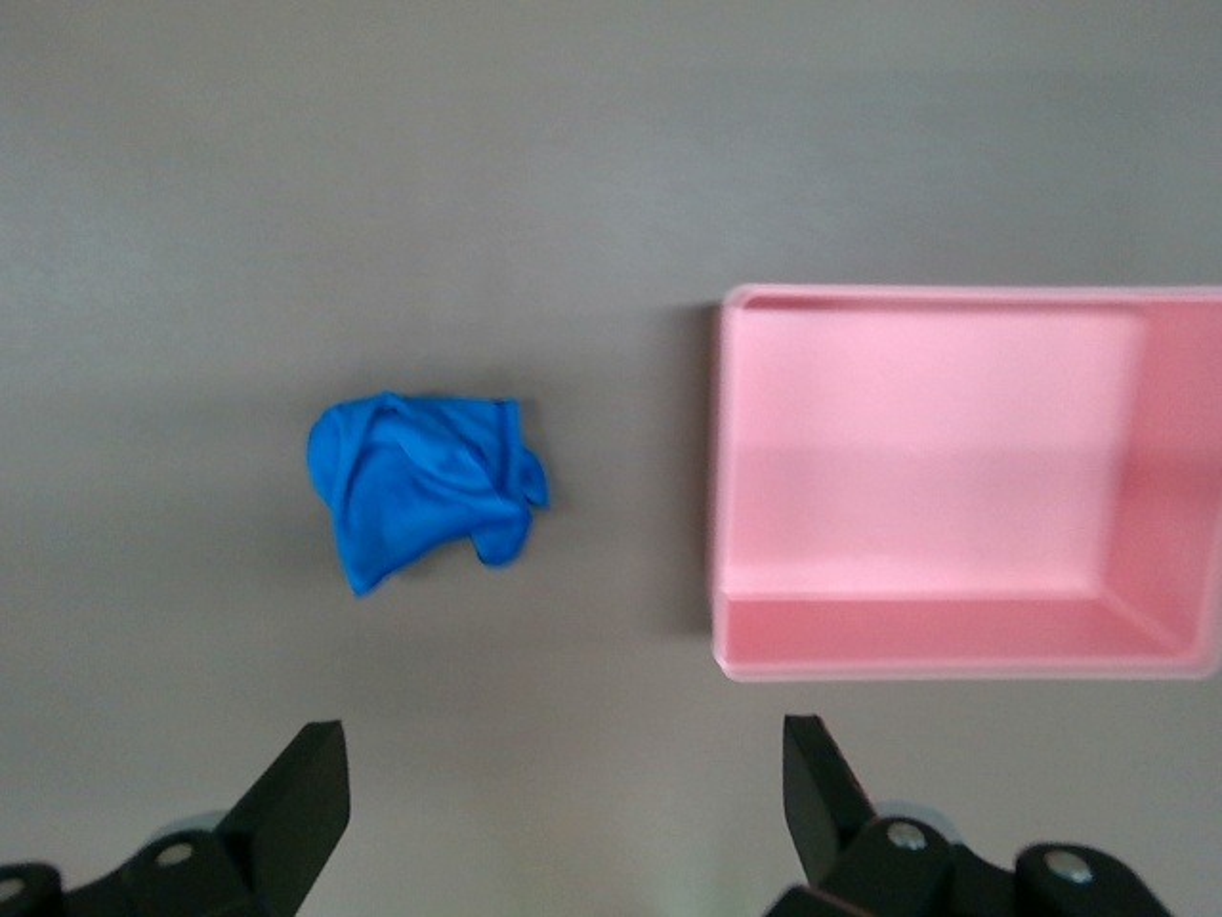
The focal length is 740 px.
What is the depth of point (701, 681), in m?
0.578
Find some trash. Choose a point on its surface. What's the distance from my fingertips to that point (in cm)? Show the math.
Where the fingertips would meet: at (567, 730), depth ≈ 16.4 cm
Trash: at (421, 484), depth ≈ 50.5 cm
Forward = object depth - fingertip depth = 50.5 - 16.4 = 34.1 cm
Right of the fingertips ≈ -12.2 cm
Down from the fingertips ≈ -4.4 cm
Distance = √(forward² + right² + down²) = √(34.1² + (-12.2)² + (-4.4)²) = 36.5 cm
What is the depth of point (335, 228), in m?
0.496
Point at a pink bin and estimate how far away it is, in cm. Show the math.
Location: (953, 660)
Edge pixels: (966, 289), (966, 675)
Apparent span = 675 - 289 = 386 px
Physical span ≈ 26.2 cm
Depth = focal length · physical span / apparent span = 740 · 26.2 / 386 = 50.2 cm
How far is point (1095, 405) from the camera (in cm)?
52.8
